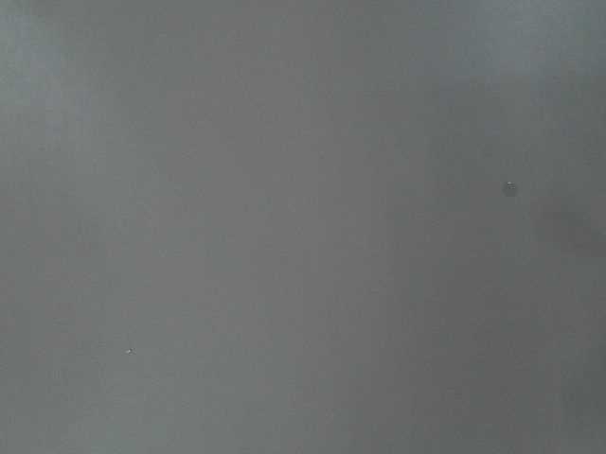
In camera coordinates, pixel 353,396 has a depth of 0.379m.
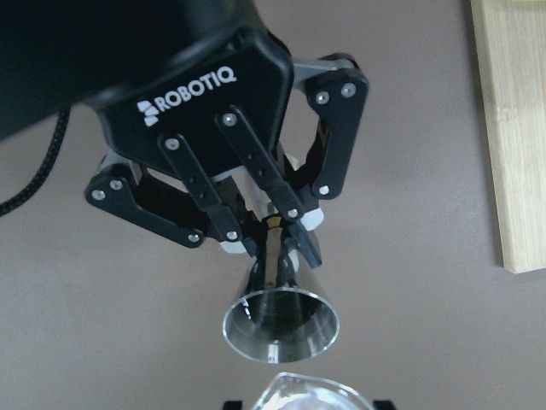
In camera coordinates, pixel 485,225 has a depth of 0.360m.
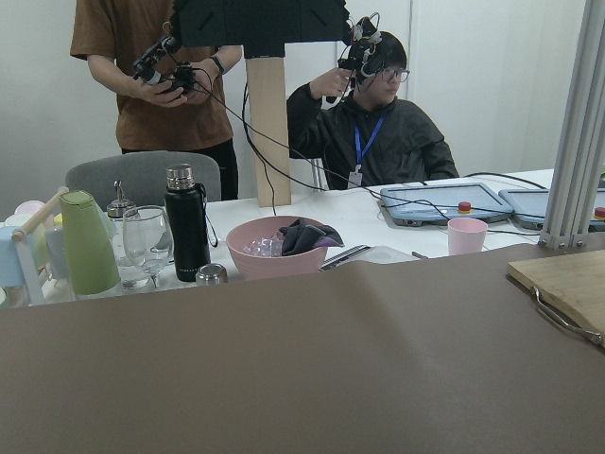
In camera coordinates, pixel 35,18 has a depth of 2.079m.
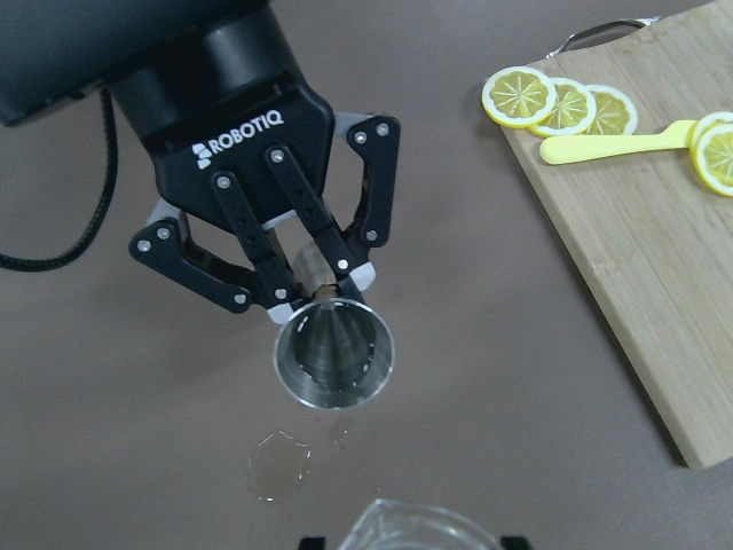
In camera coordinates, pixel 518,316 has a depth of 0.391m.
